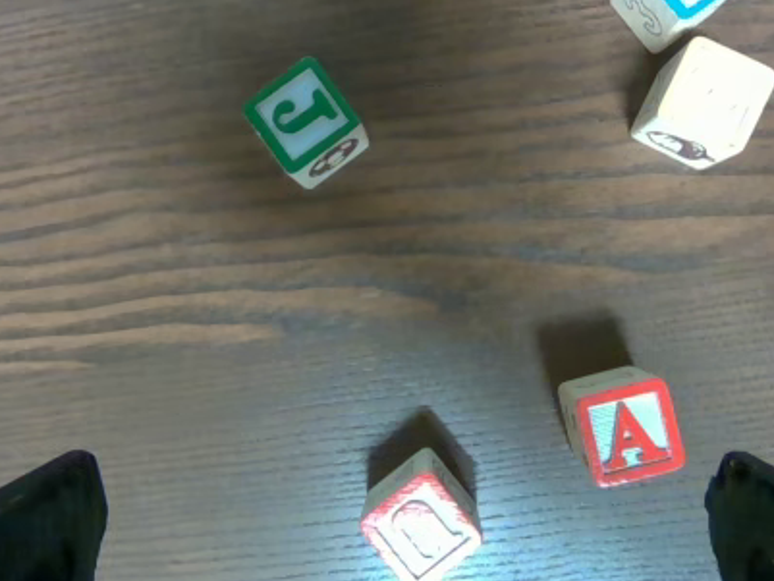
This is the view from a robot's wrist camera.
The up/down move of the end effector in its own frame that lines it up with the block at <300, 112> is 27mm up.
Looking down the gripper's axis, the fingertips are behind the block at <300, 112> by 135mm.
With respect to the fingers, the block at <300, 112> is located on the left.
